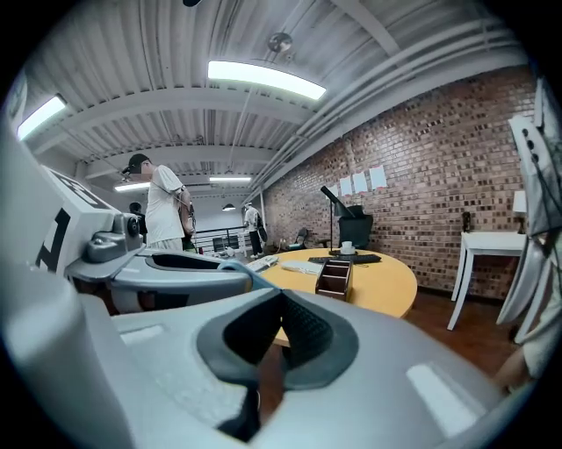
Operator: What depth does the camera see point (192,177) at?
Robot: Around 4.11 meters
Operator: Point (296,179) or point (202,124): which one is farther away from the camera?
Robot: Point (296,179)
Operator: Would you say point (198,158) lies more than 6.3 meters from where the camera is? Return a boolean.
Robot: False
